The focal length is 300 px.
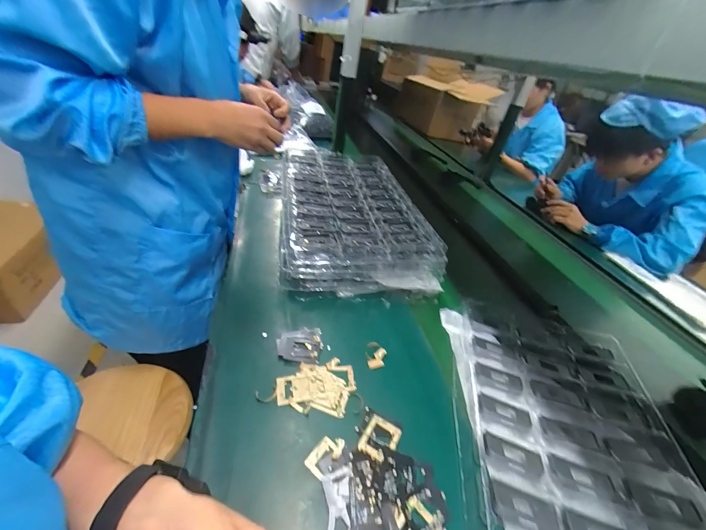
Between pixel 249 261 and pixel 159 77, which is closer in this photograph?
pixel 159 77

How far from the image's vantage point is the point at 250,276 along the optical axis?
60.9 centimetres

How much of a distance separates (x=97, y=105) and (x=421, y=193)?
1067mm

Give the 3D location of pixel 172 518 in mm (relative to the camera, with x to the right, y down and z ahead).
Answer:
(-138, 193, 227)

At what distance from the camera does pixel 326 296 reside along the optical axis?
57.4 cm

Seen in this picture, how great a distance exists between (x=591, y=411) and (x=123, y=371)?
0.931 metres

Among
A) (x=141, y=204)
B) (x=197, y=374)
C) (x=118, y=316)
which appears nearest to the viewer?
(x=141, y=204)

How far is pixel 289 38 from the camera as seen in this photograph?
2.268 m

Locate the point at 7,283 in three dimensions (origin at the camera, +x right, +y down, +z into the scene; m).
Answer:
(-1.335, 0.072, 1.155)

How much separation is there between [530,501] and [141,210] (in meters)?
0.680

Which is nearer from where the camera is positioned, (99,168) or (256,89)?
(99,168)

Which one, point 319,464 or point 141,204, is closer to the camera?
point 319,464

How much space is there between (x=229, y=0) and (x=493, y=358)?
0.738 metres

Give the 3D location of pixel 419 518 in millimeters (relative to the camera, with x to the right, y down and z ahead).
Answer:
(72, 273, 323)

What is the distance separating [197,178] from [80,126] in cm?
19.4

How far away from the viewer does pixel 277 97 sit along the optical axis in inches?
22.87

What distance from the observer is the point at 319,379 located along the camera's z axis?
1.427 feet

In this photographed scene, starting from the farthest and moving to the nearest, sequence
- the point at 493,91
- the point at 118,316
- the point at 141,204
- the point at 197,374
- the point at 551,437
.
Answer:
the point at 493,91
the point at 197,374
the point at 118,316
the point at 141,204
the point at 551,437

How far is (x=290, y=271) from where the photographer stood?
1.752ft

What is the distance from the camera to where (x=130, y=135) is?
0.388 m

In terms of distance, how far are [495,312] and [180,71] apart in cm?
67.5

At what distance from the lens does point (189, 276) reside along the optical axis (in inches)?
24.18

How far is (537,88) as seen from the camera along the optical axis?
1243 mm
